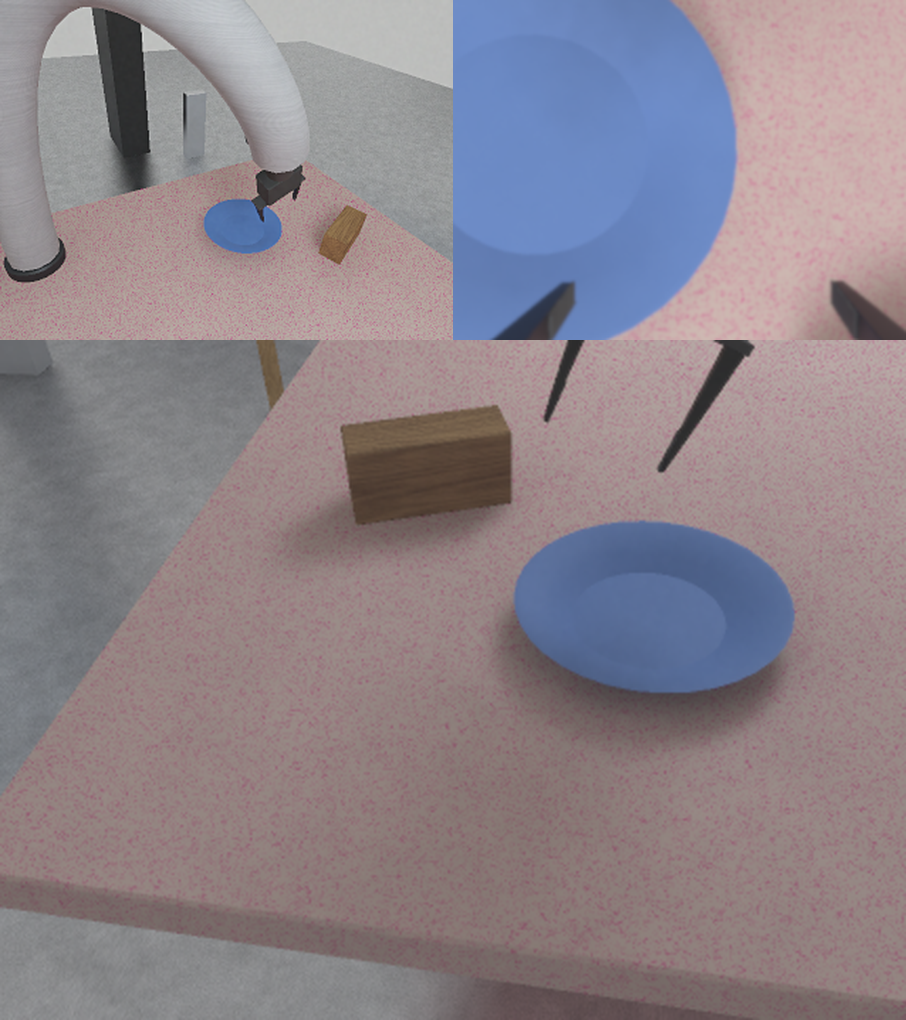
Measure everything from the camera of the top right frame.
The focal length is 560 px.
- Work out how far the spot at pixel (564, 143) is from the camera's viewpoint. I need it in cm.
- About 22.4 cm.
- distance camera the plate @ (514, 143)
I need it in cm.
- About 21.8 cm.
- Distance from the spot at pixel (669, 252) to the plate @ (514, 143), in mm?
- About 73 mm.
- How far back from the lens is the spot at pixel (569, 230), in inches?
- About 8.7 in.
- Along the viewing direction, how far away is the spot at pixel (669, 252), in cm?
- About 22.2 cm.
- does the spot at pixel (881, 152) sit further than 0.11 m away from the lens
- Yes.
